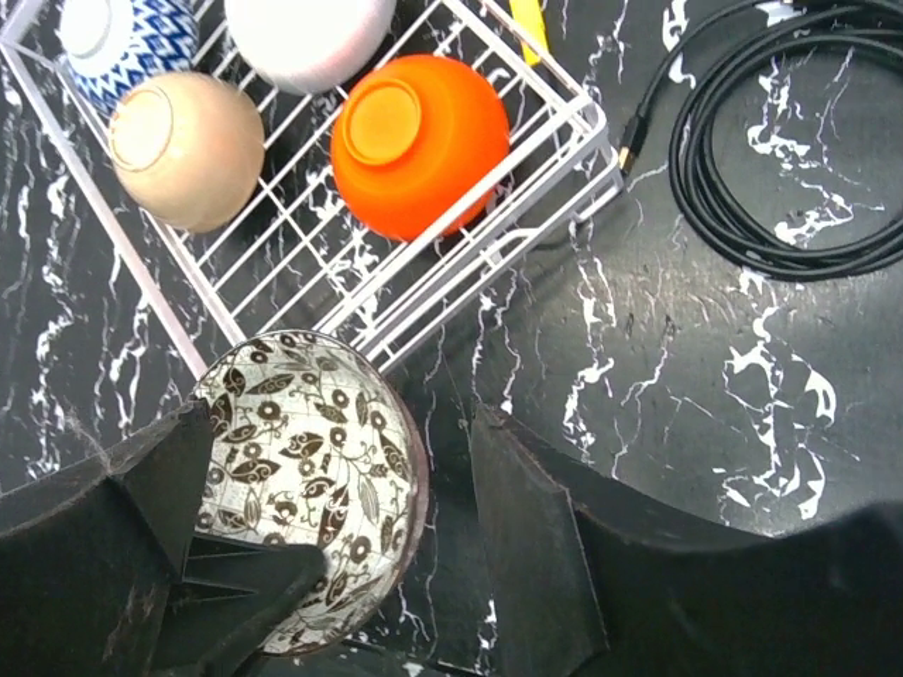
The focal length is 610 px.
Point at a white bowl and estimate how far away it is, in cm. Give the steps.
Location: (308, 41)
Edge pixels: (237, 47), (378, 47)
Span in pixels = 378 - 237 = 141 px
Real span ≈ 9.2 cm
Depth = focal length * real span / span in pixels = 610 * 9.2 / 141 = 39.8 cm
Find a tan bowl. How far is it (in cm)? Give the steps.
Location: (186, 127)
Edge pixels: (116, 113), (256, 183)
Span in pixels = sqrt((256 - 116)^2 + (183 - 113)^2) = 157 px
Real span ≈ 10.5 cm
Depth = focal length * real span / span in pixels = 610 * 10.5 / 157 = 40.8 cm
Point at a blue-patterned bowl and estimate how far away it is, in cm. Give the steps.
Location: (129, 38)
Edge pixels: (68, 58), (191, 58)
Span in pixels = 191 - 68 = 123 px
Real span ≈ 9.3 cm
Depth = focal length * real span / span in pixels = 610 * 9.3 / 123 = 46.1 cm
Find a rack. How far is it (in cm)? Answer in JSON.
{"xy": [295, 268], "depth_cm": 47.7}
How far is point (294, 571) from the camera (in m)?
0.24
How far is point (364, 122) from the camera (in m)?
0.34
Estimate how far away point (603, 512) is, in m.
0.08
